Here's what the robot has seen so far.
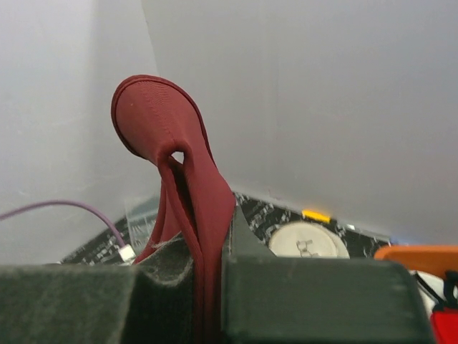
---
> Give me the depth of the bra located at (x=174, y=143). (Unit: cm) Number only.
8.7
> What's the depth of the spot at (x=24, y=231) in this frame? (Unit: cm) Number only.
76.6
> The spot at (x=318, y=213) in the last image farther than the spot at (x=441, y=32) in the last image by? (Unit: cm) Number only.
33.6
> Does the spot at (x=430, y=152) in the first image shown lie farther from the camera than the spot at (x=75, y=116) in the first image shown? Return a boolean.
False
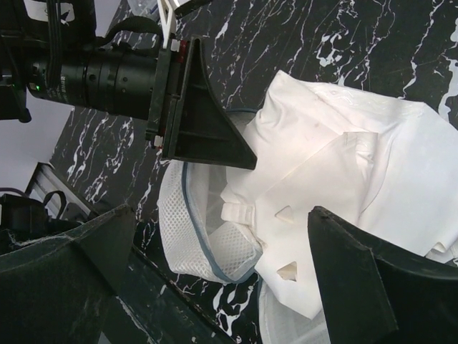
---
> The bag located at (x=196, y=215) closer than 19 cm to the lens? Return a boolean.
False
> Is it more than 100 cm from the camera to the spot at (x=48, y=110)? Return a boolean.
False
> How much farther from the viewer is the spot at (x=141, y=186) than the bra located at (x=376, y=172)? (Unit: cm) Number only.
23.3
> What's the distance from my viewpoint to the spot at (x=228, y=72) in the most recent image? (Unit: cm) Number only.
43.2
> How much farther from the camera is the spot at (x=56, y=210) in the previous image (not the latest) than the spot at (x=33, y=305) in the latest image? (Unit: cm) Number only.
74.7
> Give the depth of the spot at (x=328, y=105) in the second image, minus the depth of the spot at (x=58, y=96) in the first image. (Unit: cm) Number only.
-48.3
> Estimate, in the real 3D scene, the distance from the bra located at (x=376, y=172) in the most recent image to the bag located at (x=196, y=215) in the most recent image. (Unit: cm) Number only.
16.5
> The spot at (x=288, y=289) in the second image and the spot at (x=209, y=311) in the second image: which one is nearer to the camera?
spot at (x=288, y=289) in the second image
